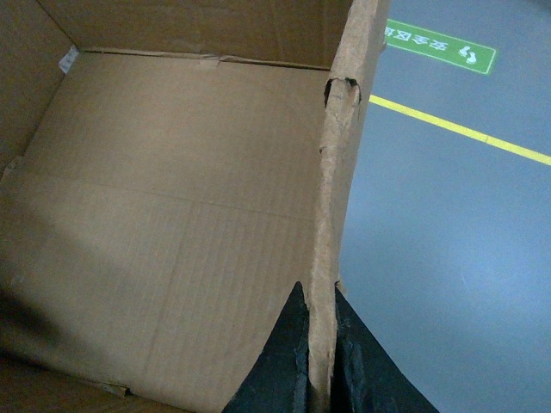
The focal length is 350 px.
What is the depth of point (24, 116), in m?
0.313
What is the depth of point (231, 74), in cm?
32.1
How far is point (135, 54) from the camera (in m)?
0.344
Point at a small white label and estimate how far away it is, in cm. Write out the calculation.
Pixel: (68, 59)
Edge pixels: (61, 70), (74, 47)
Size in pixels = sqrt((74 - 61)**2 + (70 - 47)**2) = 26 px
Actual size ~ 2.8 cm
Depth = focal length * actual size / size in pixels = 350 * 2.8 / 26 = 37.7 cm
